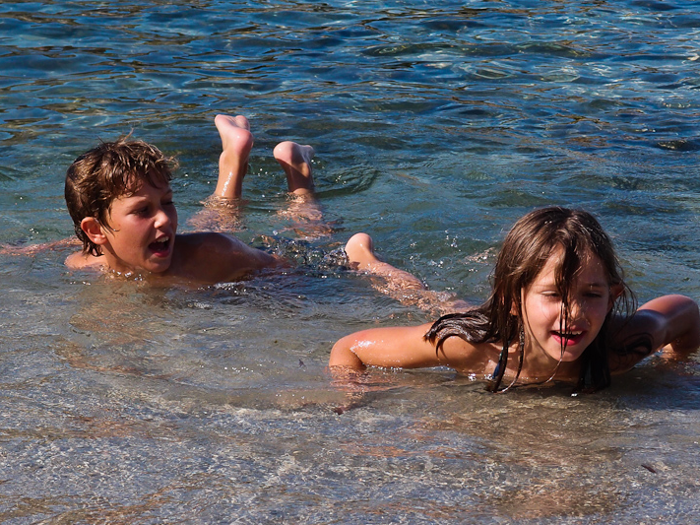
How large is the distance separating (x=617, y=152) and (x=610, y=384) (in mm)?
7540

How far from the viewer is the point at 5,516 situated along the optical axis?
4.69m

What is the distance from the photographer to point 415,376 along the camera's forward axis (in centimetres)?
741

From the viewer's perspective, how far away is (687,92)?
59.5ft

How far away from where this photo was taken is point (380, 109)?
56.3ft

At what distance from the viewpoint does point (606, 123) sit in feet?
53.1

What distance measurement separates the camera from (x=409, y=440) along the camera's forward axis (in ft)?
19.1

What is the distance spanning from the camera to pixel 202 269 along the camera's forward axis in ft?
31.9

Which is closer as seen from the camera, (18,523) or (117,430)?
(18,523)

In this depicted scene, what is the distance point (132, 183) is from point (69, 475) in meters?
4.25

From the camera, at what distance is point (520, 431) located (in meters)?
6.11

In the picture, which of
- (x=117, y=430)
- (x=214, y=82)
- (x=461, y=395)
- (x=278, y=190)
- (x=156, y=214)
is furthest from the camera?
(x=214, y=82)

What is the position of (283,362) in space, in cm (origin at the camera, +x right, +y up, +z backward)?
(-28, -42, -752)

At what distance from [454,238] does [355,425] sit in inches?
203

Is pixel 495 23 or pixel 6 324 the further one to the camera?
pixel 495 23

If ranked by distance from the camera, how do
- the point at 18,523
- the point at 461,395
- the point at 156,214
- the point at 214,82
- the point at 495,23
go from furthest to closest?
the point at 495,23, the point at 214,82, the point at 156,214, the point at 461,395, the point at 18,523

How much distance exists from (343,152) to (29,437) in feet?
30.7

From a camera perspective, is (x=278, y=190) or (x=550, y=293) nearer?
(x=550, y=293)

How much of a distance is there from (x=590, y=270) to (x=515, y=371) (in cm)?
113

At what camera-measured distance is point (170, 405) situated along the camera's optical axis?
20.8 feet

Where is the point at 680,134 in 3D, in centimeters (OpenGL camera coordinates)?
(280, 108, -1535)

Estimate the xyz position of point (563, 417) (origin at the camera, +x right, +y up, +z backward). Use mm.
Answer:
(764, -553, -6484)

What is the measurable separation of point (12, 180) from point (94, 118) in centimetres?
312
